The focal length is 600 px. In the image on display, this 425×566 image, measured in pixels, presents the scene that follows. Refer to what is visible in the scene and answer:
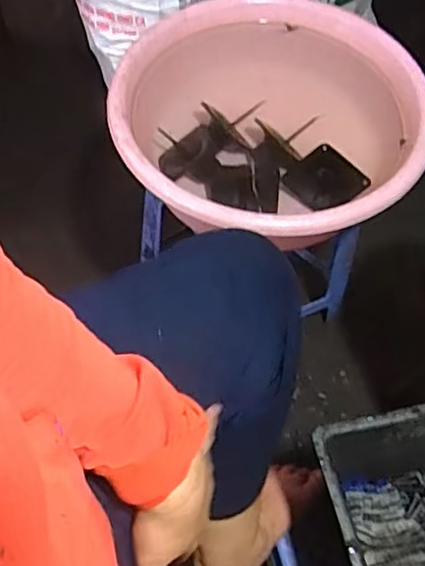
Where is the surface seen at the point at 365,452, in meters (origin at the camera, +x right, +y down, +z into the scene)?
(0.182, 0.201, 0.727)

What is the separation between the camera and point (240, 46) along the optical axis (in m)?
0.937

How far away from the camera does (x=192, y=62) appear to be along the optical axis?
3.030ft

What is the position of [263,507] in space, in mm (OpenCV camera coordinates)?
(61, 269, 734)

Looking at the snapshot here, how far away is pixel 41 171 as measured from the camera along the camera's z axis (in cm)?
146.7

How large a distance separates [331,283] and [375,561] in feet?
1.764

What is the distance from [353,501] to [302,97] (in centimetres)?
62.6

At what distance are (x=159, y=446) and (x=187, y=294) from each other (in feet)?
0.518

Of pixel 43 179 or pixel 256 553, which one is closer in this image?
pixel 256 553

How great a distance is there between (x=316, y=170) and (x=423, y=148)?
0.484 ft

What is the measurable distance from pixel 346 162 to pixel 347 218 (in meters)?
0.152

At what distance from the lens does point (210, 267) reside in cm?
51.5

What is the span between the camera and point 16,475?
233 millimetres

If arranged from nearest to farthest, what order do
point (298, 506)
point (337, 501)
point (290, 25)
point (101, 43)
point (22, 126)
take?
point (337, 501), point (298, 506), point (290, 25), point (101, 43), point (22, 126)

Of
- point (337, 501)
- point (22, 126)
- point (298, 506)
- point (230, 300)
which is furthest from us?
point (22, 126)

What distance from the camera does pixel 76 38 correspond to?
4.825 feet

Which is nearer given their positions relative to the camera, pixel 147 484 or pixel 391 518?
pixel 147 484

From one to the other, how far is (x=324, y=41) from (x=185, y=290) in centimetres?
60.3

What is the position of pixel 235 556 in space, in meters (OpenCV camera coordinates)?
(0.026, 0.314, 0.703)

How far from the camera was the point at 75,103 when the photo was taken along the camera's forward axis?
4.867 feet

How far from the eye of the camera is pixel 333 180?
84.8cm

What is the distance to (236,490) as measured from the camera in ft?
2.110

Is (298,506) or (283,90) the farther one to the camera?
(283,90)
